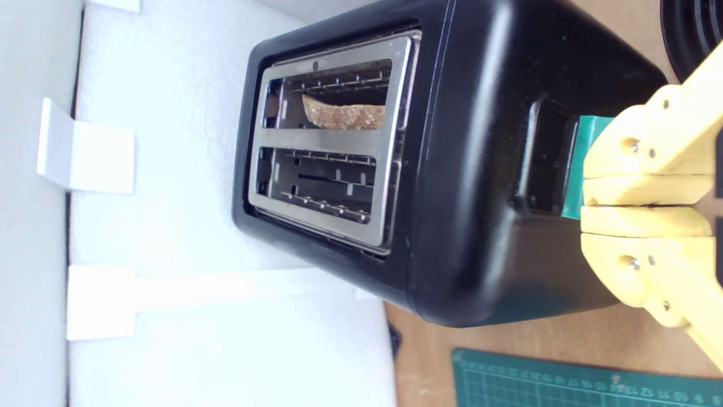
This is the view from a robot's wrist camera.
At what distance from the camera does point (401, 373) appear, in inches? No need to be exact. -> About 24 in
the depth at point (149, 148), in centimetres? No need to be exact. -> About 44 cm
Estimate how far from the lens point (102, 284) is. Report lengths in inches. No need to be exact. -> About 16 in
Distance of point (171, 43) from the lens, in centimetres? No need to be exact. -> About 48 cm
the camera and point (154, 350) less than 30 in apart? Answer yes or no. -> Yes
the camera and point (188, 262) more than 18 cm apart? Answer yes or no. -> Yes
